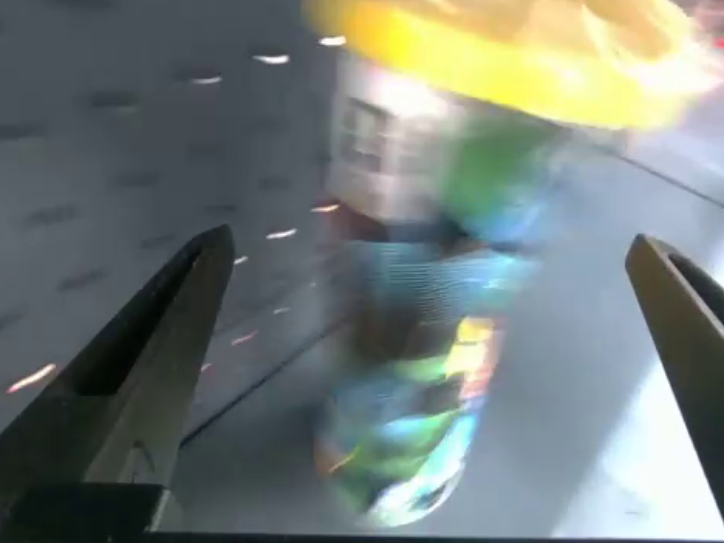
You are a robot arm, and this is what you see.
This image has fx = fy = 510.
pixel (181, 50) → pixel (645, 522) length (meters)	0.271
depth to pixel (181, 50) (meters)	0.139
pixel (197, 437) distance from viewpoint (meters)	0.238
depth to pixel (198, 88) (meters)	0.149
pixel (511, 457) camera depth (meters)	0.248
pixel (645, 522) depth (from camera) (meters)	0.230
